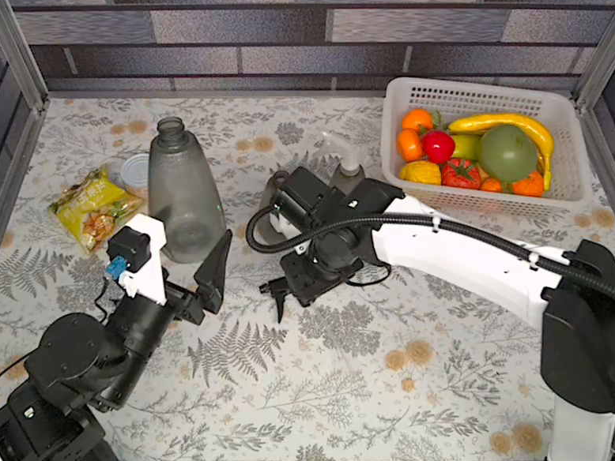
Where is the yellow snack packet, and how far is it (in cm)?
(91, 208), 100.5 cm
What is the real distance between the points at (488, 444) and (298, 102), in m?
0.714
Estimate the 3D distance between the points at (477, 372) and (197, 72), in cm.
78.8
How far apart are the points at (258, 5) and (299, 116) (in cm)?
24.4
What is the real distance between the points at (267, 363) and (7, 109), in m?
0.739
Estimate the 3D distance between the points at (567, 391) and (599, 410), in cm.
2.8
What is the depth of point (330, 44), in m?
1.178
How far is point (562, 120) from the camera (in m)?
1.073
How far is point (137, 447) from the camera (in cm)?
80.3
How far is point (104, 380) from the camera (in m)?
0.510
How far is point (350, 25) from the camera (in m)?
1.150
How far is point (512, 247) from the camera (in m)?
0.516
